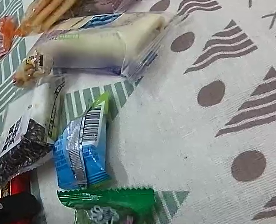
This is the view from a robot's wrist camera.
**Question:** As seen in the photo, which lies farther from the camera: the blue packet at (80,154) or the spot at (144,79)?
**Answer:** The spot at (144,79)

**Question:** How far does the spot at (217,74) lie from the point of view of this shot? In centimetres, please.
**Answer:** ~17.0 cm

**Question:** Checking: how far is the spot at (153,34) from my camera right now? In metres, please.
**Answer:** ~0.193 m

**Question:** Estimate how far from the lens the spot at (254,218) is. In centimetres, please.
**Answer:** ~12.9 cm

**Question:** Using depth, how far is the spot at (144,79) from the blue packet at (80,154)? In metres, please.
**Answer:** ~0.064 m

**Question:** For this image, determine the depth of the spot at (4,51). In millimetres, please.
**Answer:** ~330 mm

